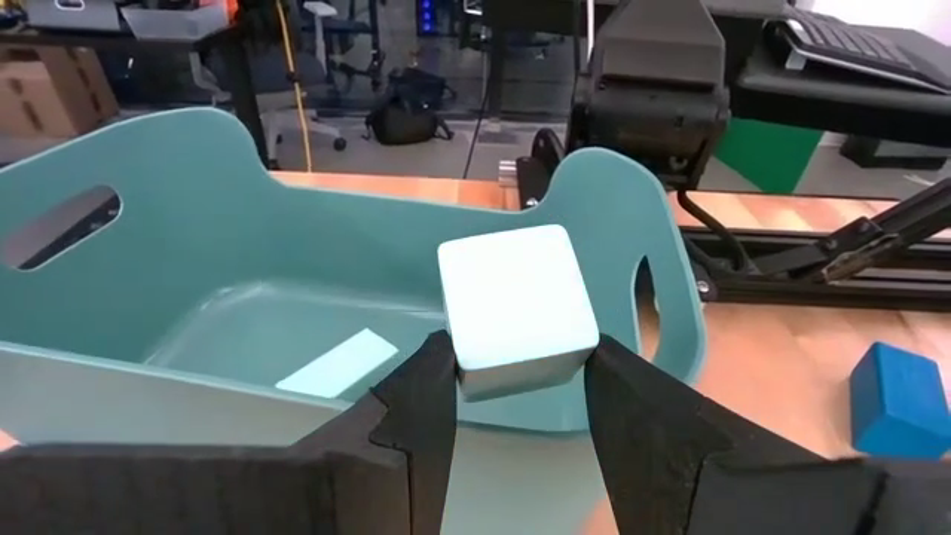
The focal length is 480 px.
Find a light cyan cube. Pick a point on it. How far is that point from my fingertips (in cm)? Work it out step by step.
Where the fingertips would meet: pixel (524, 356), depth ~ 11.0 cm
Light cyan cube: pixel (517, 309), depth ~ 10.2 cm
Ahead = object depth - fingertip depth = 10.2 - 11.0 = -0.8 cm
Right of the fingertips ~ -0.2 cm
Down from the fingertips ~ -1.1 cm
Distance = sqrt(ahead**2 + right**2 + down**2) = sqrt((-0.8)**2 + (-0.2)**2 + (-1.1)**2) = 1.4 cm
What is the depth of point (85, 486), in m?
0.036
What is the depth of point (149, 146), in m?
0.253
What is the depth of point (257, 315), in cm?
30.6
